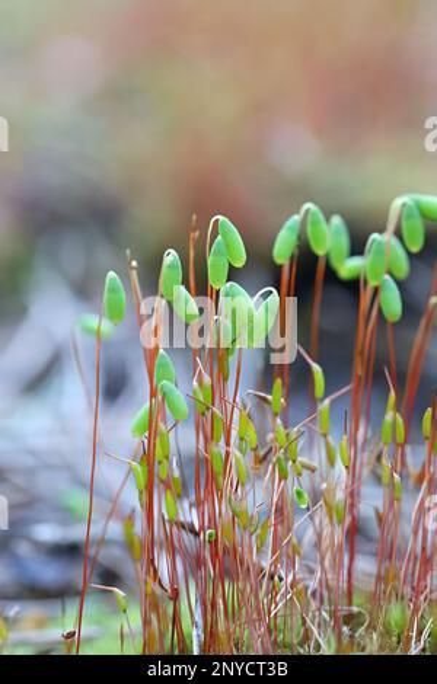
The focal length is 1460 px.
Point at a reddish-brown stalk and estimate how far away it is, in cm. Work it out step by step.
Position in the image: (91, 488)
Edges: (76, 654), (99, 316)
Size in pixels = √((99 - 76)² + (654 - 316)²) = 339 px
Physical size ≈ 1.8 cm
Distance = focal length · physical size / size in pixels = 1460 · 1.8 / 339 = 7.8 cm
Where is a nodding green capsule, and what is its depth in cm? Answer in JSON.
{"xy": [265, 317], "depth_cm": 7.6}
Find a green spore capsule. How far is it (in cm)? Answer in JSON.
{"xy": [238, 312], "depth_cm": 7.5}
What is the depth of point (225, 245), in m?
0.078
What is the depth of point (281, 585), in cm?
8.4
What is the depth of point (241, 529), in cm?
8.0
